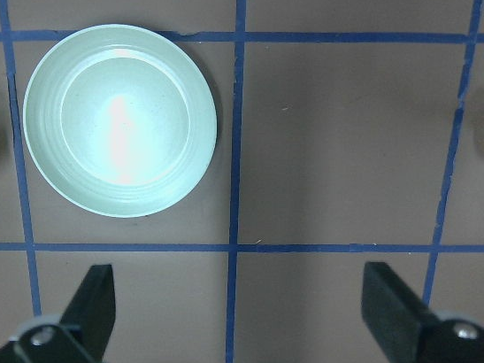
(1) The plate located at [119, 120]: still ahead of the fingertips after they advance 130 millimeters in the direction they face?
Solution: yes
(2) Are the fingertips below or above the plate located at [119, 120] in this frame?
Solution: below
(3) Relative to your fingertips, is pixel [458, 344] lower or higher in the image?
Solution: lower
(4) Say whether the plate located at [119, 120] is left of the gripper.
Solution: yes
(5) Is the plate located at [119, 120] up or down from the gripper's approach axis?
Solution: up
